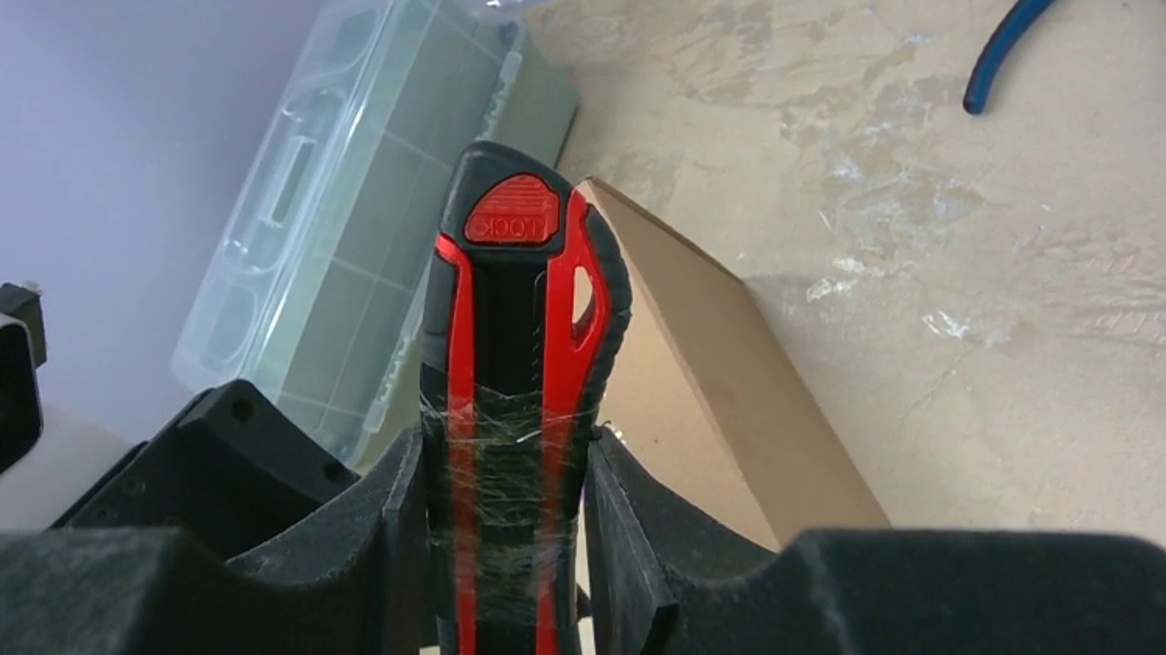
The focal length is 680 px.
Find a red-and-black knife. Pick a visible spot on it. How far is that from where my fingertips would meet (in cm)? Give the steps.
Where the fingertips would meet: at (510, 427), depth: about 14.8 cm
Red-and-black knife: at (518, 349), depth: about 12.8 cm
Ahead = object depth - fingertip depth = 12.8 - 14.8 = -2.0 cm
Right of the fingertips: about 0.2 cm
Down from the fingertips: about -1.8 cm
Distance = sqrt(ahead^2 + right^2 + down^2) = sqrt((-2.0)^2 + 0.2^2 + (-1.8)^2) = 2.7 cm
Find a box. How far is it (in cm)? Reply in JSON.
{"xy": [711, 408], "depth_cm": 28.0}
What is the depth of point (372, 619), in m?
0.078
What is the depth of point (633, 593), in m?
0.085
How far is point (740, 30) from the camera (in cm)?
57.6
